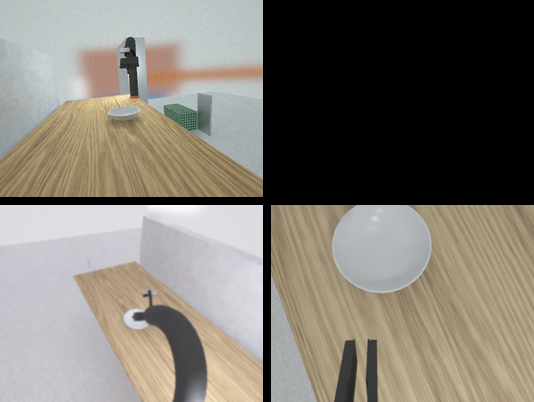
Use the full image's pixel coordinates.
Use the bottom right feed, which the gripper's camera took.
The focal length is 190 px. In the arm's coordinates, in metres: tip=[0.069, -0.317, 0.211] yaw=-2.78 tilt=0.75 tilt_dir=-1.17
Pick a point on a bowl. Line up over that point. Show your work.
Bowl: at (382, 245)
Spot straight below the gripper: (376, 341)
Gap right in the picture ≈ 0.013 m
Gap up in the picture ≈ 0.185 m
Picture right, in the arm's axes = (cos(yaw), sin(yaw)) = (cos(-2.78), sin(-2.78)) = (-0.935, -0.354)
Picture up, in the arm's axes = (-sin(yaw), cos(yaw)) = (0.354, -0.935)
Move = gap right · picture right + gap up · picture up = 0.013 · (-0.935, -0.354) + 0.185 · (0.354, -0.935) = (0.053, -0.178) m
Goal = tip + move = (0.069, -0.317) + (0.053, -0.178) = (0.122, -0.495) m
Distance to move = √(0.053² + (-0.178)²) = 0.186 m
Lined up already (within 0.02 m)? 0.186 ≥ 0.02, so no
